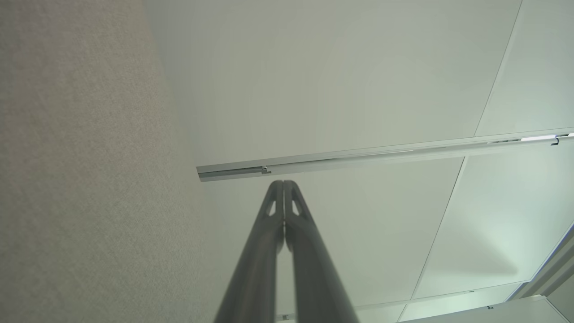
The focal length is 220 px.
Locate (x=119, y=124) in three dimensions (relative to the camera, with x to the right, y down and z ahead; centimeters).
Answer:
(-17.0, -4.5, 21.5)

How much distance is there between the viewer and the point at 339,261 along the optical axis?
1.071 metres

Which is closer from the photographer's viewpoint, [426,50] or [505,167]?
[426,50]

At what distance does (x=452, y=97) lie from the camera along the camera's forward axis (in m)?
0.727

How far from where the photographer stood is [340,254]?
3.474 feet

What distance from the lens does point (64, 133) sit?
0.499 feet

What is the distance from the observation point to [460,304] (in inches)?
57.71

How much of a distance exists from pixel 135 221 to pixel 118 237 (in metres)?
0.027

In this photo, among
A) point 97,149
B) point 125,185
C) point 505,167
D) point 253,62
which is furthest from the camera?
point 505,167

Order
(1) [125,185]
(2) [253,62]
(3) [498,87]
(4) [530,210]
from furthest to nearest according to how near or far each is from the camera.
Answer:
(4) [530,210], (3) [498,87], (2) [253,62], (1) [125,185]

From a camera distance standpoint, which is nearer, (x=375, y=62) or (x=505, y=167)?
(x=375, y=62)

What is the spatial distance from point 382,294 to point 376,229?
577mm

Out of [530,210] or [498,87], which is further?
[530,210]

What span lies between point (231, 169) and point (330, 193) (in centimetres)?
39.8

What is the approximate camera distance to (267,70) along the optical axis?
0.621 m

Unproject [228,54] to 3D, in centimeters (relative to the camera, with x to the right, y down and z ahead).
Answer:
(-16.2, -30.9, 58.7)

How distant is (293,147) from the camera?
0.758 metres

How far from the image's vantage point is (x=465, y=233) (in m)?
1.079

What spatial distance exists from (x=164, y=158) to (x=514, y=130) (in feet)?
3.883

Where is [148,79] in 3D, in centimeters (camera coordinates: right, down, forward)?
(-18.6, -11.8, 28.4)

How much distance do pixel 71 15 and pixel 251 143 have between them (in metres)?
0.569

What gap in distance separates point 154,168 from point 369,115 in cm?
65.9

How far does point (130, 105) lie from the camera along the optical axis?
0.234m
